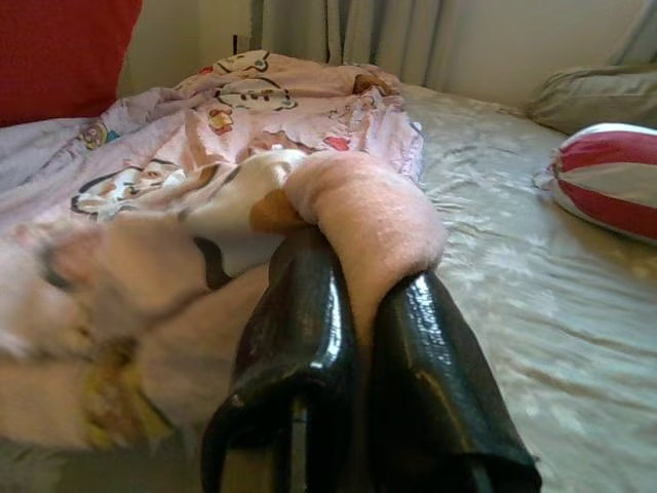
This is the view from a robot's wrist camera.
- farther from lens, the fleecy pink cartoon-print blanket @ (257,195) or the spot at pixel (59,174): spot at pixel (59,174)
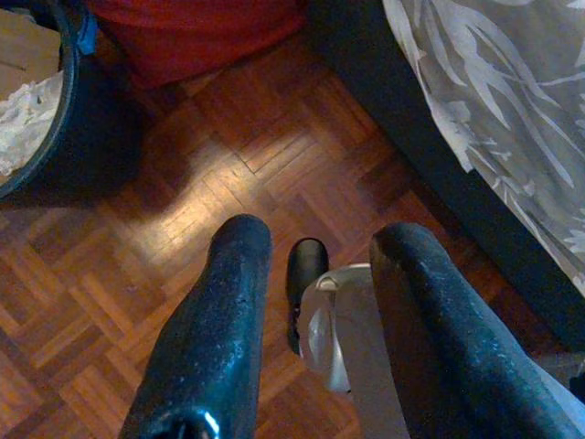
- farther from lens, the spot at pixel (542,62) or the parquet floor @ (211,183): parquet floor @ (211,183)
